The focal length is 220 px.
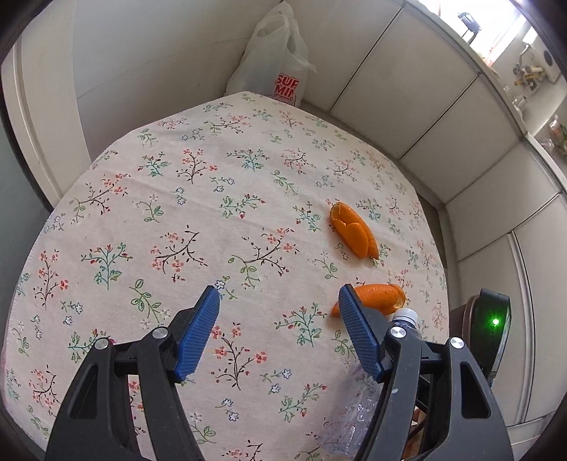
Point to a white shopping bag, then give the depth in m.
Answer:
(273,67), 0.570 m

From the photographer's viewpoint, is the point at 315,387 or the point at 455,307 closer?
the point at 315,387

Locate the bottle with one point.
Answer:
(354, 418)

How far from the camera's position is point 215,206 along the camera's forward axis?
229mm

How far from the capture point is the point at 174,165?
0.768ft

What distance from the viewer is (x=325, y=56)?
0.635m

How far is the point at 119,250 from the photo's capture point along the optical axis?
6.59 inches

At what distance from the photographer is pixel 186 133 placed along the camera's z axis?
266 millimetres

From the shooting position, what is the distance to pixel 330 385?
18.2 cm

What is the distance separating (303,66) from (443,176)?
850 millimetres

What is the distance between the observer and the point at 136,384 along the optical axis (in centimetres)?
12.0

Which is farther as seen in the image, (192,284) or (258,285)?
(258,285)

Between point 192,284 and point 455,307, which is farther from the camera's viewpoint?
point 455,307

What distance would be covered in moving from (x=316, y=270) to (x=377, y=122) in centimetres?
86.6

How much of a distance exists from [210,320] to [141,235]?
0.138 meters

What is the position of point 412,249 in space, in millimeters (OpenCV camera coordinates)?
(231, 26, 329)

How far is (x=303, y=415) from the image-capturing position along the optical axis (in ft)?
0.517

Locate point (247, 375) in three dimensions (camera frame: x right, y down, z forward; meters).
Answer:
(-0.028, 0.124, 0.163)

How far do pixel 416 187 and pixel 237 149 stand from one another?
1059 mm
